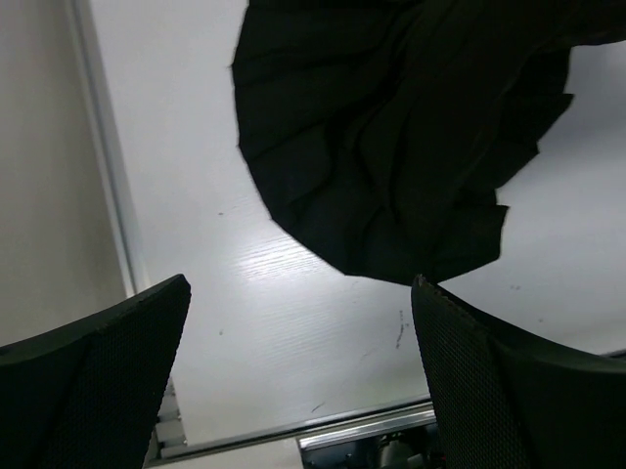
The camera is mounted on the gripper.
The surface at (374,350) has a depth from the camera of 406 millimetres.
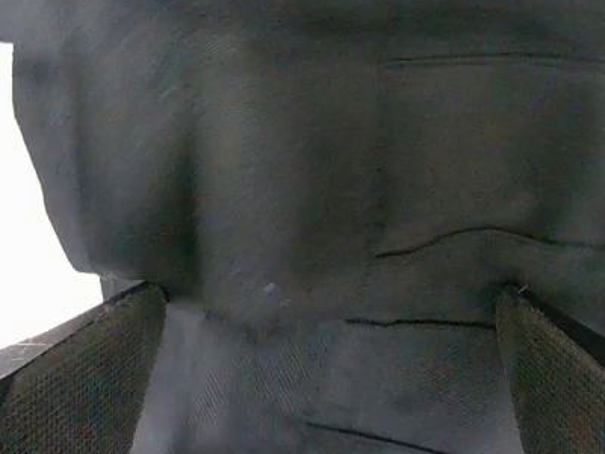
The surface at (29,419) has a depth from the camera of 92 millimetres.
